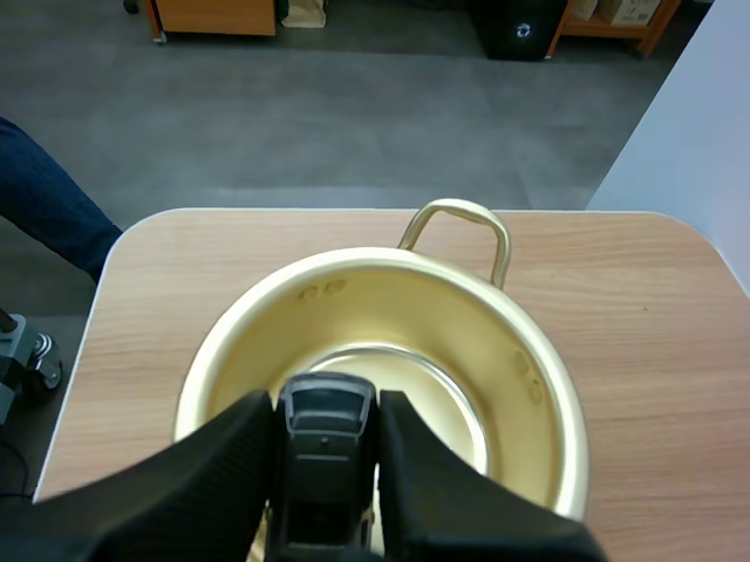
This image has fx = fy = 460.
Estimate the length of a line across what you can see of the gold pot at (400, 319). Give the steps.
Actual size ≈ 14.5 cm
Edges: (236, 302), (565, 369)
Apparent size = √((565 − 236)² + (369 − 302)²) = 336 px
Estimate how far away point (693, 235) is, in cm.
35.2
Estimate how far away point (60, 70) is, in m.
1.63
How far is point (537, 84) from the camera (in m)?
1.92
